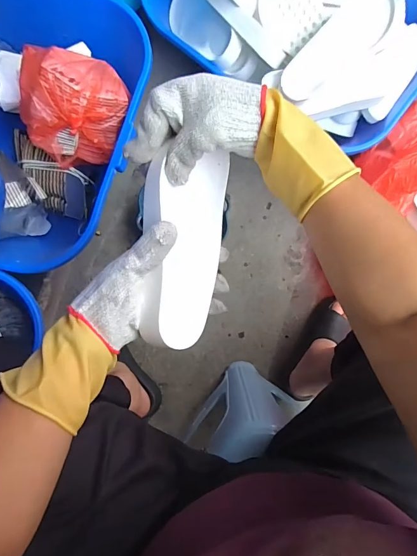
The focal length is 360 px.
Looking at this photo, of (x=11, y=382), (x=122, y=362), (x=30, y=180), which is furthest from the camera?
(x=122, y=362)

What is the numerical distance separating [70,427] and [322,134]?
35.8 cm

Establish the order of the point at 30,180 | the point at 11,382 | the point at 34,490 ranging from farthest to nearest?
the point at 30,180 → the point at 11,382 → the point at 34,490

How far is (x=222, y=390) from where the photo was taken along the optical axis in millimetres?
750

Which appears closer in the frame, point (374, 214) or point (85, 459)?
point (374, 214)

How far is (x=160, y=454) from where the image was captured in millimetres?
438

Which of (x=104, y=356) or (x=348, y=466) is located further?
(x=348, y=466)

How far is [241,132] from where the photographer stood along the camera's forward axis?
0.340 metres

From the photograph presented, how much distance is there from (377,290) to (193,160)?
211 millimetres

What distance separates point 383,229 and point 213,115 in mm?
182

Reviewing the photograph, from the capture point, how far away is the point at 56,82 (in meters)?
0.609

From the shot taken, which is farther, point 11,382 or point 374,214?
point 11,382

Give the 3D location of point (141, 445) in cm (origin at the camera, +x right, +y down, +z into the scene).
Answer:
(-8.3, 20.9, 43.7)

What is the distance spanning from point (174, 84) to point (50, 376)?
29.5 cm

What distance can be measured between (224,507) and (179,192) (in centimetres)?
33.6

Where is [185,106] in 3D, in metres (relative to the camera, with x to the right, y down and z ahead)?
(-0.022, -0.164, 0.352)

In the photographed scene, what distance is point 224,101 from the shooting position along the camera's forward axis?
1.097 feet

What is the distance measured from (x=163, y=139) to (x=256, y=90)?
0.102 m

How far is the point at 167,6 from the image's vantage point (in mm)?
821

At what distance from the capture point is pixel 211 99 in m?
0.336

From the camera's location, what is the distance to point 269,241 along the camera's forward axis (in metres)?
0.857

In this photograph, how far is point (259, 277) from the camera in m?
0.857

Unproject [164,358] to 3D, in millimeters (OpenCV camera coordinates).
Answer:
(-104, 193, 847)
